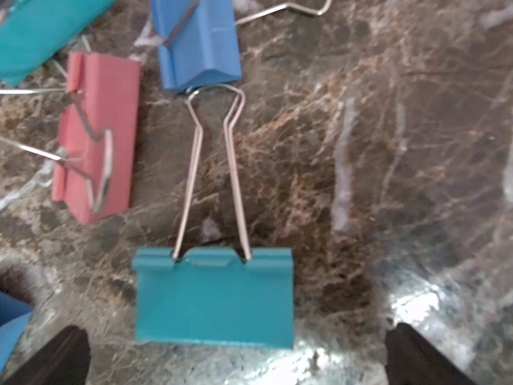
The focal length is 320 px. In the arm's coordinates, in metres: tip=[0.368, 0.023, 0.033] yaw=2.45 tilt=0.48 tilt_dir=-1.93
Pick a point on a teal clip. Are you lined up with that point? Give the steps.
Teal clip: at (215, 295)
Spot straight below the gripper: (235, 339)
Offset right in the picture ≈ -0.006 m
Offset up in the picture ≈ 0.012 m
Picture right, in the arm's axes = (cos(yaw), sin(yaw)) = (cos(2.45), sin(2.45)) = (-0.770, 0.638)
Picture up, in the arm's axes = (-sin(yaw), cos(yaw)) = (-0.638, -0.770)
Move = offset right × picture right + offset up × picture up = -0.006 × (-0.770, 0.638) + 0.012 × (-0.638, -0.770) = (-0.003, -0.013) m
New position = tip + move = (0.368, 0.023) + (-0.003, -0.013) = (0.365, 0.010) m
Length of the move = √((-0.003)² + (-0.013)²) = 0.013 m
Lined up (within 0.02 m)? 0.013 < 0.02, so yes
